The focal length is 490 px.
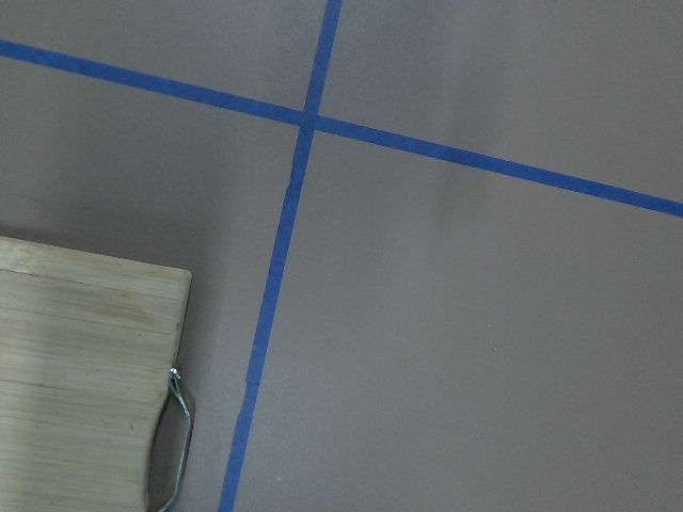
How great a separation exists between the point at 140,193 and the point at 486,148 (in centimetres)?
23.7

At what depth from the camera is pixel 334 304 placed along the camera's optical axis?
0.340 metres

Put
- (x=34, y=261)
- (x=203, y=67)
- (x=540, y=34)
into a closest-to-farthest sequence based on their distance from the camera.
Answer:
1. (x=34, y=261)
2. (x=203, y=67)
3. (x=540, y=34)

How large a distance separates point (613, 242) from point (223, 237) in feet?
0.915

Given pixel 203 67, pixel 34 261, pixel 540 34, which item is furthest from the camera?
pixel 540 34

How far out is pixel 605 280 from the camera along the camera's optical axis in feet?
1.183

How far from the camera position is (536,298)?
1.166ft

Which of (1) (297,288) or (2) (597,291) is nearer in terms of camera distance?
(1) (297,288)

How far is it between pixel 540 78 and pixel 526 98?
18 millimetres

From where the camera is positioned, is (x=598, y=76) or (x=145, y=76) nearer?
(x=145, y=76)

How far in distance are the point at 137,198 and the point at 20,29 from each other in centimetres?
12.8

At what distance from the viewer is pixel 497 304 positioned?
0.353 meters

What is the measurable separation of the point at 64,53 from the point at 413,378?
0.316m

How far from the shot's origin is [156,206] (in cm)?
32.5

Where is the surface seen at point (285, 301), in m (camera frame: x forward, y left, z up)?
(0.337, 0.039, -0.032)

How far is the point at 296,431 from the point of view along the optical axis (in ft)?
1.117

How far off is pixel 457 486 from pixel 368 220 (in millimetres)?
202

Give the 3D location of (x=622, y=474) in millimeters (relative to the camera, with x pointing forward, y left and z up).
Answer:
(368, -209, -165)

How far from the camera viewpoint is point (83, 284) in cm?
30.4

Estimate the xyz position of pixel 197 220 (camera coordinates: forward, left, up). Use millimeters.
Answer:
(328, 96, 23)

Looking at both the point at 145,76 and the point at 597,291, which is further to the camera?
the point at 597,291

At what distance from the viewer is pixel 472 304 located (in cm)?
35.1

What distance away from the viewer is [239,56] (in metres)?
0.327
